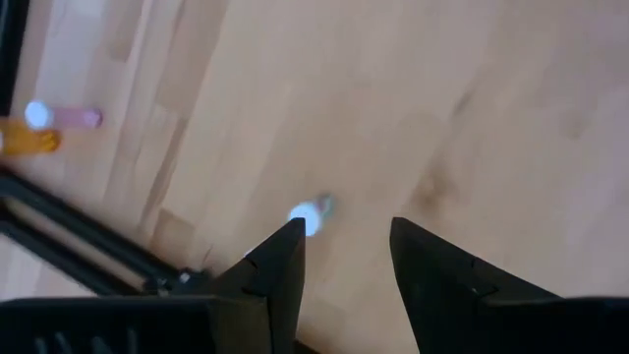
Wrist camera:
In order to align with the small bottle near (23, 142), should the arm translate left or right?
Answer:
left
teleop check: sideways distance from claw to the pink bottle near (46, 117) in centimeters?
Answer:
27.6 centimeters to the left
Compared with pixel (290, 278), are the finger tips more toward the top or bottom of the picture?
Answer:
top
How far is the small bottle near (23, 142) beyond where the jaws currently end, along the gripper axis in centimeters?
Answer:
24.4 centimeters
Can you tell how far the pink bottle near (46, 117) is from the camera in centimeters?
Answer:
30.8 centimeters
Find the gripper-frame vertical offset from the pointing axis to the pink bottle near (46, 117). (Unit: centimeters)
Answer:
0.8 centimeters up
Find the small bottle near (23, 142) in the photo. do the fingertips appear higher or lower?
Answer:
lower
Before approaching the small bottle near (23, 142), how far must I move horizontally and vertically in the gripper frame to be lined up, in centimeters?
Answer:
33.7 centimeters to the left, 2.4 centimeters down
